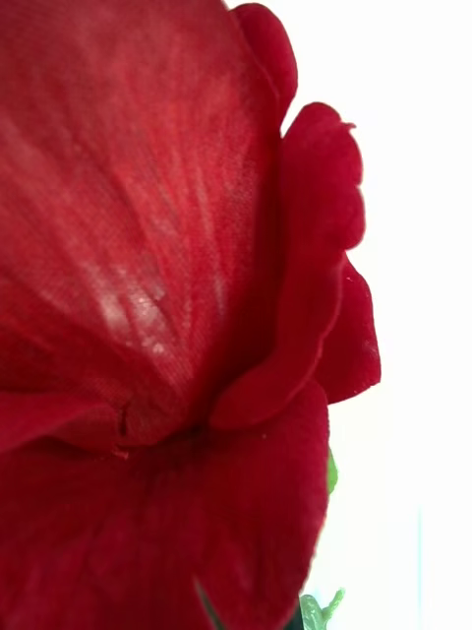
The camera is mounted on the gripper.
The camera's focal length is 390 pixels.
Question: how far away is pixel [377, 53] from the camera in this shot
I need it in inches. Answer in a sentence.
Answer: The estimated depth of pixel [377, 53] from the camera is 10.2 in.

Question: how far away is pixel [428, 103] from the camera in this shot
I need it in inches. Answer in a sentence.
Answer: The estimated depth of pixel [428, 103] from the camera is 11.0 in.

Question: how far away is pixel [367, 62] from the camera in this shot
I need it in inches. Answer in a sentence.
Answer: The estimated depth of pixel [367, 62] from the camera is 10.2 in.

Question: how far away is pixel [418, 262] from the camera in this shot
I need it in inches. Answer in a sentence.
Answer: The estimated depth of pixel [418, 262] from the camera is 11.4 in.

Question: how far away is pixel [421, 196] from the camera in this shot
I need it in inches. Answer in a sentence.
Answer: The estimated depth of pixel [421, 196] from the camera is 11.2 in.

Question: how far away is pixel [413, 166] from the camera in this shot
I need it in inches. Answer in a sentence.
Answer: The estimated depth of pixel [413, 166] from the camera is 11.0 in.

